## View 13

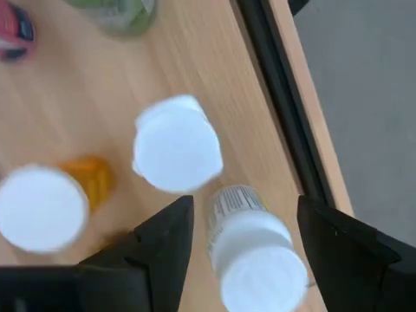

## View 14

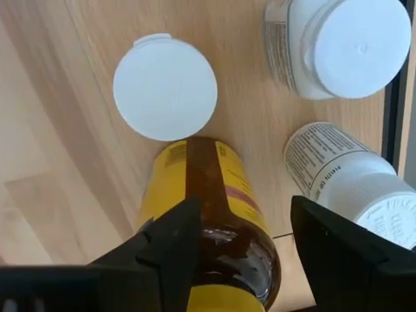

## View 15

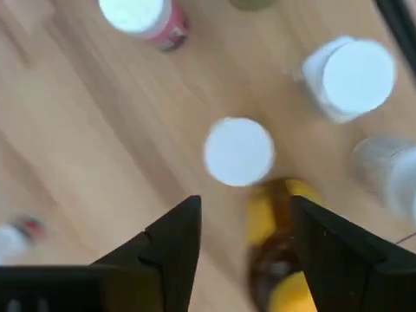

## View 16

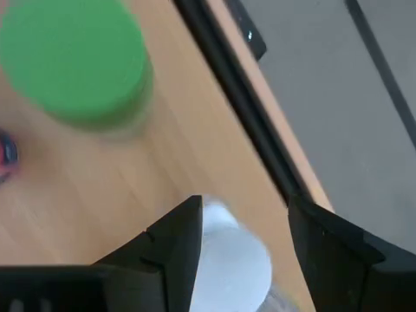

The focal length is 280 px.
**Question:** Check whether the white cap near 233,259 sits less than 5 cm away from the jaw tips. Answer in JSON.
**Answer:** {"estimate": true}

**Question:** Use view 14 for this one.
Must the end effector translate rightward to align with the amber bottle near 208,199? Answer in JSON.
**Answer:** {"estimate": false}

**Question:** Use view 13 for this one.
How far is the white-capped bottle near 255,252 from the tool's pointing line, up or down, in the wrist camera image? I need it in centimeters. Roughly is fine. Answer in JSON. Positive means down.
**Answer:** {"down_cm": 3}

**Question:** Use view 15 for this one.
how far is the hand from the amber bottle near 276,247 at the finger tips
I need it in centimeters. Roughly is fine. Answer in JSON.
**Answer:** {"estimate_cm": 6}

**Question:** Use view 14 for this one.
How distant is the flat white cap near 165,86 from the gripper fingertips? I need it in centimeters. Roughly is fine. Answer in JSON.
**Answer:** {"estimate_cm": 6}

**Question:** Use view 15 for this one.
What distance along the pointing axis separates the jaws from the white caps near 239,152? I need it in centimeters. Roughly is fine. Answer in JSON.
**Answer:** {"estimate_cm": 7}

